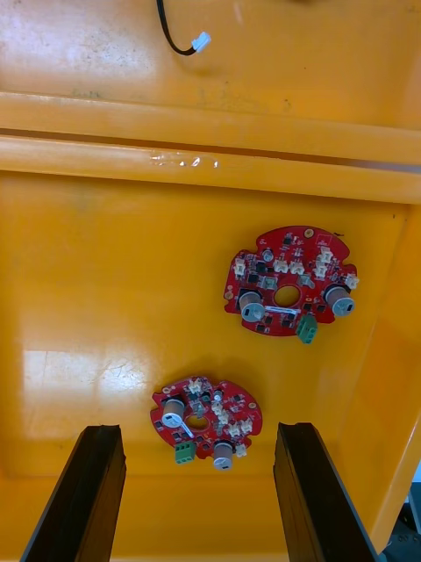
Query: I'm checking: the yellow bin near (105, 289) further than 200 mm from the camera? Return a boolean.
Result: True
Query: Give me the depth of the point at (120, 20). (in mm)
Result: 190 mm, roughly.
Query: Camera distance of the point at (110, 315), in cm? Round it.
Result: Depth: 25 cm.
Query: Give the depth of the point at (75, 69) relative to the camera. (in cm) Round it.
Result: Depth: 20 cm.
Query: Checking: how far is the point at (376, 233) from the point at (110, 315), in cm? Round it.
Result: They're about 20 cm apart.
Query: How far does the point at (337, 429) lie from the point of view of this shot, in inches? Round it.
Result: The camera is 12 in from the point at (337, 429).
